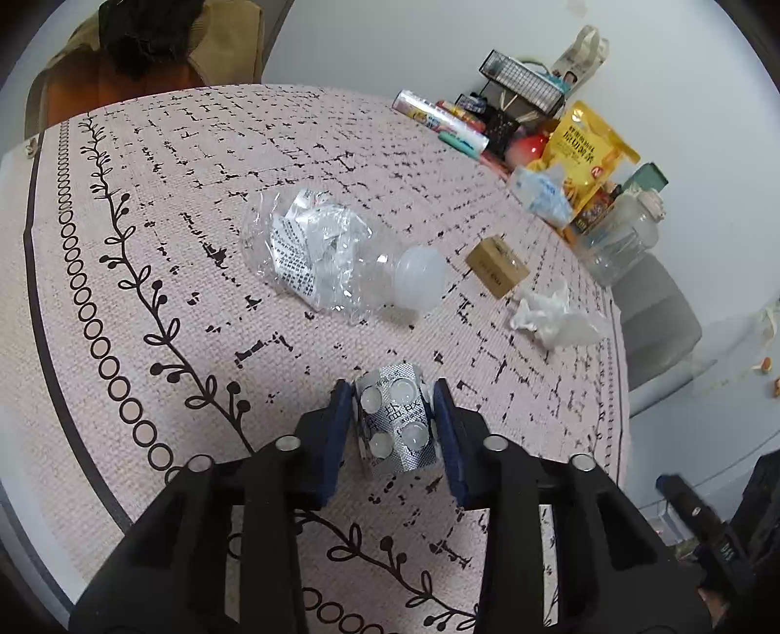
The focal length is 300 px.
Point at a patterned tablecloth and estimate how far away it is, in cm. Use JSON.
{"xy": [146, 244], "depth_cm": 11.7}
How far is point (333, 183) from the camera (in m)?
0.227
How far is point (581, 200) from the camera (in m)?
0.593
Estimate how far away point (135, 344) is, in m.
0.092
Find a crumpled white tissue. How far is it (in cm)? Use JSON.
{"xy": [551, 317], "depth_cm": 20.5}
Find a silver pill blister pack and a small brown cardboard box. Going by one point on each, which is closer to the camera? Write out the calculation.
Silver pill blister pack: at (395, 425), depth ≈ 10.7 cm
Small brown cardboard box: at (497, 266), depth ≈ 22.6 cm
Comparison: 10.7 < 22.6
Closer: silver pill blister pack
